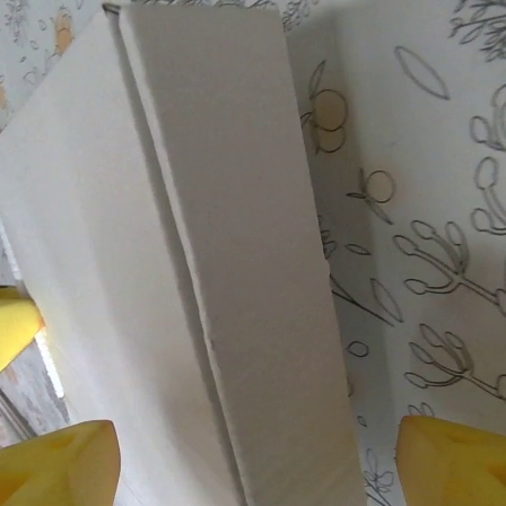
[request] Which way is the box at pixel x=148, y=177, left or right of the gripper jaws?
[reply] left
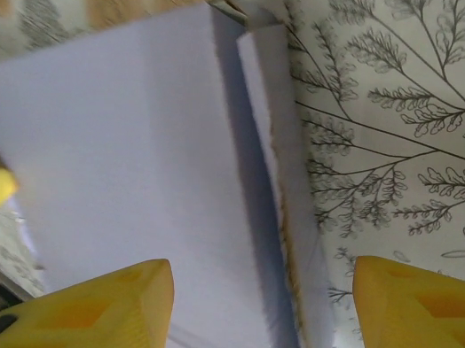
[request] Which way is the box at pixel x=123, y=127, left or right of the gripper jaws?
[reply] left
